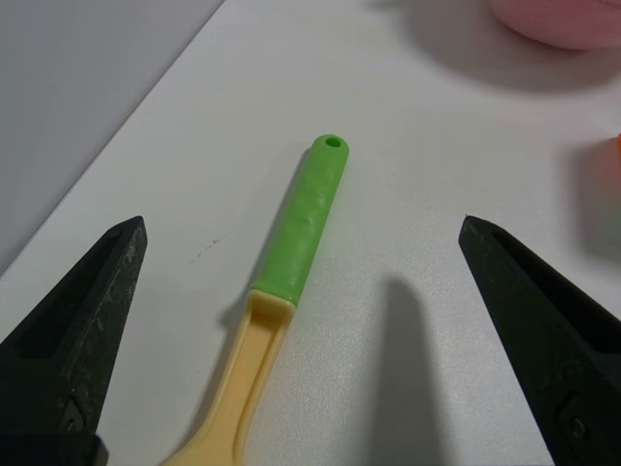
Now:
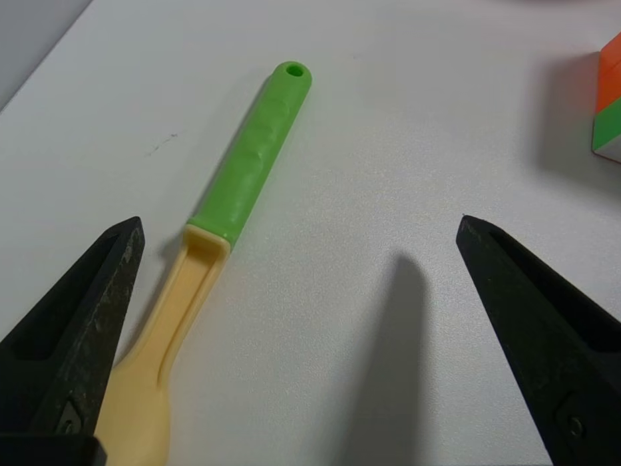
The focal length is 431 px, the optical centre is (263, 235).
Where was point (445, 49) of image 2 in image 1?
[471, 141]
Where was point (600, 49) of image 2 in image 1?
[616, 135]
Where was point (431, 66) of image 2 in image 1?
[461, 158]
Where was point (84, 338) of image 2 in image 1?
on the gripper
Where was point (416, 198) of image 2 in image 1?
[469, 290]
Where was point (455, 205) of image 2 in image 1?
hidden
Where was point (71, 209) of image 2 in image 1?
hidden
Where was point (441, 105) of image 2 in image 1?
[477, 195]
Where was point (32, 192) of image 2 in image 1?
hidden
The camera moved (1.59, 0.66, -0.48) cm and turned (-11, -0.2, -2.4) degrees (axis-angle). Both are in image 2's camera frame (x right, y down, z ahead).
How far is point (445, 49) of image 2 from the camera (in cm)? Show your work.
In image 1: (471, 141)
Lens distortion: small
Corrected for the turn = (471, 141) rotated by (11, 0.2, 2.4) degrees = (492, 59)
Shift in x = 492 - 445 = 47 px
Pixels from centre = 492 - 263 = 229 px
Depth = (focal length * move right - pixels from centre * move ahead) / shift = (431 * 1.59 - 229 * (-0.48)) / 47 = (685.29 - (-109.92)) / 47 = 795.21 / 47 = 16.9 cm
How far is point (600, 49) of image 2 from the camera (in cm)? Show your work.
In image 1: (616, 135)
Lens distortion: small
Corrected for the turn = (616, 135) rotated by (11, 0.2, 2.4) degrees = (647, 59)
Shift in x = 647 - 600 = 47 px
Pixels from centre = 647 - 263 = 384 px
Depth = (focal length * move right - pixels from centre * move ahead) / shift = (431 * 1.59 - 384 * (-0.48)) / 47 = (685.29 - (-184.32)) / 47 = 869.61 / 47 = 18.5 cm
